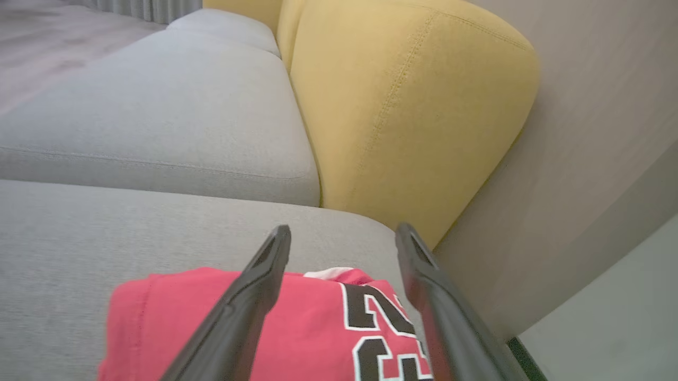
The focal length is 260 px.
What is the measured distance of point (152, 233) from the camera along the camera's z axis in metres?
0.259

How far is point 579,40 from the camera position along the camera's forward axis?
15.81 inches

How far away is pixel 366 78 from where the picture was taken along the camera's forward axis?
1.412 ft

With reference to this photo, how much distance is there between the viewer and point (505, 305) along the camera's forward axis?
55.2 centimetres

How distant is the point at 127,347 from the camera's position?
0.141 m

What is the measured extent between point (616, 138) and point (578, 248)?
0.625ft

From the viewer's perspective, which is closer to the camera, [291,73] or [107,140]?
[107,140]

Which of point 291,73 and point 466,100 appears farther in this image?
point 291,73

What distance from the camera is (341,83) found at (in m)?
0.531

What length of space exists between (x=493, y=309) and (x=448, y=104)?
44.6cm

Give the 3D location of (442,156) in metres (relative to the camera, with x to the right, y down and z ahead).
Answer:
(0.180, -0.096, 0.454)

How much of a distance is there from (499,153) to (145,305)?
0.549 meters

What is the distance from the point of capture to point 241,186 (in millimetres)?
463

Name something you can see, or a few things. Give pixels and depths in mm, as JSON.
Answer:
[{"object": "yellow back cushion", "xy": [413, 106], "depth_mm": 389}]

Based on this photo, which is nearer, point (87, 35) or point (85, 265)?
point (85, 265)

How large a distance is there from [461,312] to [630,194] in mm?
498

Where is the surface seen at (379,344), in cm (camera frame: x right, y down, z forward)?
(2.7, 8.9, 17.4)

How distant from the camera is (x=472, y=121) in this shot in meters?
0.419
